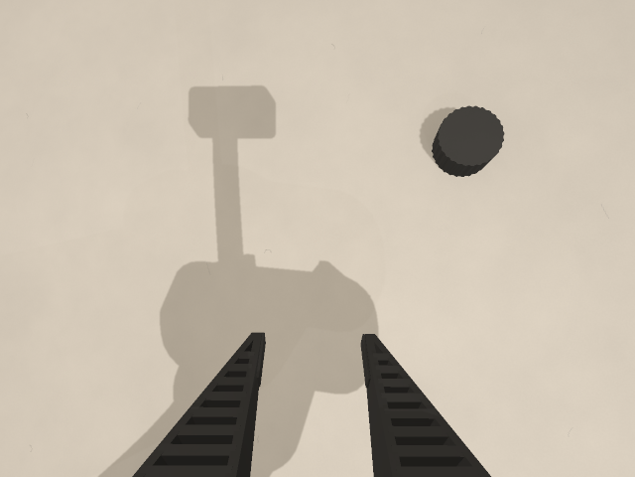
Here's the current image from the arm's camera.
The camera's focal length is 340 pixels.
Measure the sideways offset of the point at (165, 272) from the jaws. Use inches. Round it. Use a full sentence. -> The left-right offset of the point at (165, 272) with respect to the end effector is 4 in left.
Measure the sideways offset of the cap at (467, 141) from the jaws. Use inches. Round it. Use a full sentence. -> The left-right offset of the cap at (467, 141) with respect to the end effector is 3 in right.
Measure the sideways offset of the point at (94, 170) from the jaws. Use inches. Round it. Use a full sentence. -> The left-right offset of the point at (94, 170) with respect to the end effector is 6 in left.
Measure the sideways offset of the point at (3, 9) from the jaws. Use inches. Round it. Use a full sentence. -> The left-right offset of the point at (3, 9) with respect to the end effector is 10 in left.
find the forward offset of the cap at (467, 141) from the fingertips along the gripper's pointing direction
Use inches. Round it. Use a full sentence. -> In the pointing direction, the distance still to close between the jaws and the cap at (467, 141) is 4 in.
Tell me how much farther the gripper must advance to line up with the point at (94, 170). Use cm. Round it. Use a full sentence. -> The approach depth from the fingertips to the point at (94, 170) is about 14 cm.
